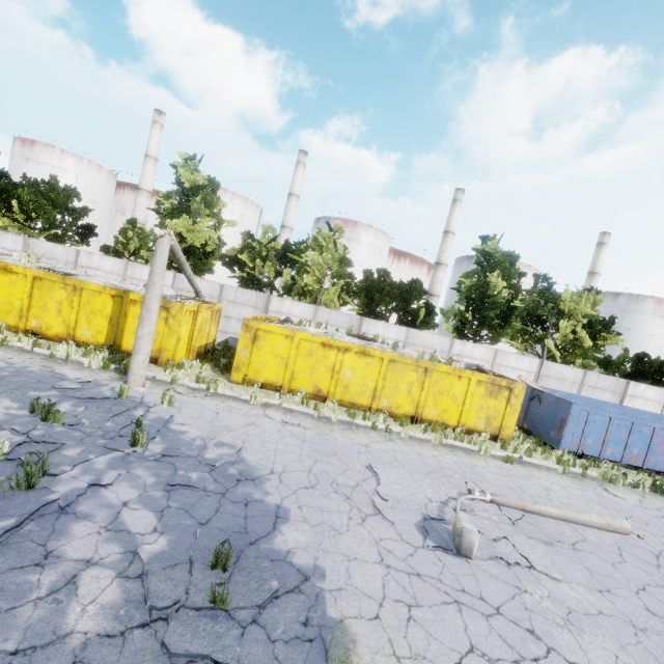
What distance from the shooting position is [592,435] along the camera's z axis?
555 inches

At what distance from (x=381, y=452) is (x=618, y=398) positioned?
20.4 meters

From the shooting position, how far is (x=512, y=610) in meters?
4.99

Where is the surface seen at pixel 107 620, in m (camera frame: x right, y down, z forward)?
(-2.39, 3.07, 3.53)

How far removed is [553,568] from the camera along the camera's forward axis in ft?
20.3

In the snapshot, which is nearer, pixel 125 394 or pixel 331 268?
pixel 125 394

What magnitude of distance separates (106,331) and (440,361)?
13243mm

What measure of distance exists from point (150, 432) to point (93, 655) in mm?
4934

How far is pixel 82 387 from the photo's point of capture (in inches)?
368

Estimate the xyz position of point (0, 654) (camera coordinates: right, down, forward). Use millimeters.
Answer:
(-3038, 2953, 3043)

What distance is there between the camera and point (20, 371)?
9.40 meters

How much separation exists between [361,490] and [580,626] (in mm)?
4015

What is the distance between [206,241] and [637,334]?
64213mm

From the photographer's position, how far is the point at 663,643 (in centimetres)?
505

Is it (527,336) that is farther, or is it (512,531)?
(527,336)

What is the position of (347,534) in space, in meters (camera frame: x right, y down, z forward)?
(0.26, 3.55, 5.81)

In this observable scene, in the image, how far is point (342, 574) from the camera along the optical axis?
16.1 ft

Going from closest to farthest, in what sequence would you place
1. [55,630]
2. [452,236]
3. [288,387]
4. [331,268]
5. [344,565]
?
[55,630] → [344,565] → [288,387] → [331,268] → [452,236]

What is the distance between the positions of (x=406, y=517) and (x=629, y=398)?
75.0ft

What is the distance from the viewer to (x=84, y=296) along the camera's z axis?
503 inches

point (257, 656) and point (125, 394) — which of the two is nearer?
point (257, 656)

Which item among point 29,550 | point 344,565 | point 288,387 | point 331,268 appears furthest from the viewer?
point 331,268

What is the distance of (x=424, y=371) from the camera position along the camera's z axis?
1337 centimetres
